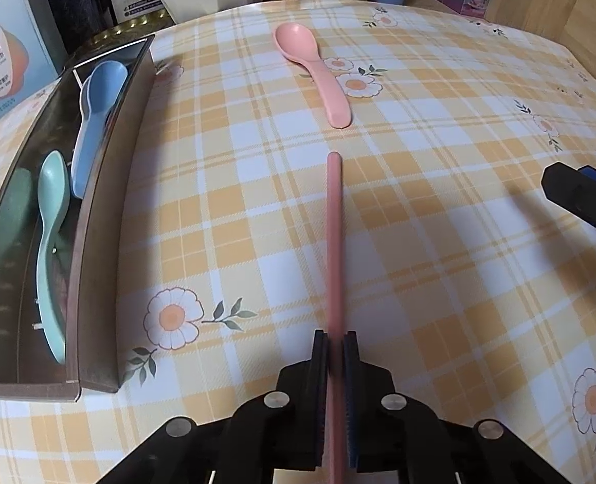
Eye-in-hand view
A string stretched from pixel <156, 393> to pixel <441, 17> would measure 52.1 cm.
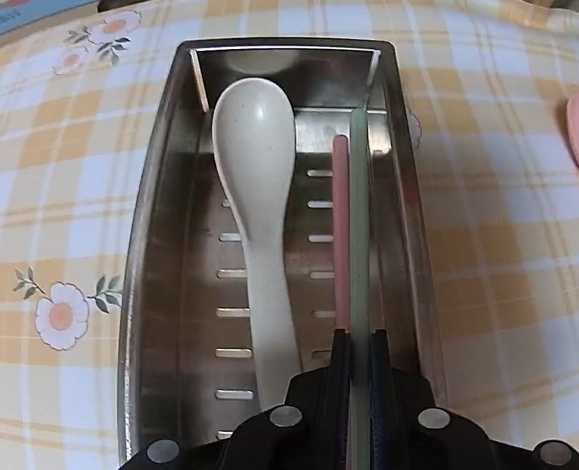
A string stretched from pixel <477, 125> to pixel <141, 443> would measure 20.8 cm.
